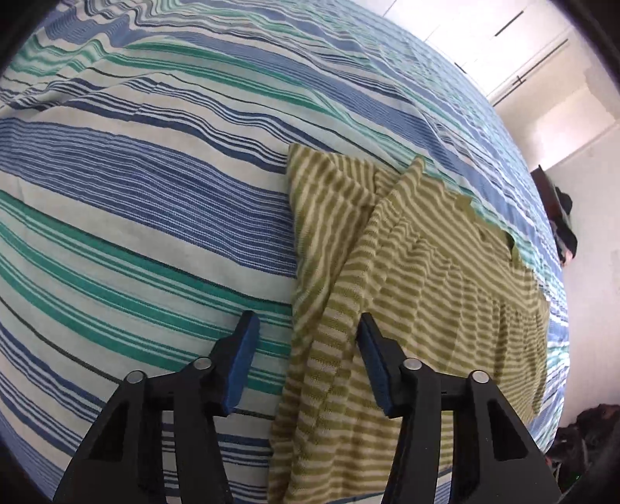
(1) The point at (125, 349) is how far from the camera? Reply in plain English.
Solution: Maybe 7.6 centimetres.
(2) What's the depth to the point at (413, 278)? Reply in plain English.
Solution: Maybe 13.8 centimetres.
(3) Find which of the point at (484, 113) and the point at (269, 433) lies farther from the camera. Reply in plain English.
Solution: The point at (484, 113) sits farther back.
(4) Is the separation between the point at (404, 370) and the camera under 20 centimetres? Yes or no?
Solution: Yes
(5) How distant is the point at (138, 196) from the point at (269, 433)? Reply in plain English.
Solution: Around 13.2 centimetres.
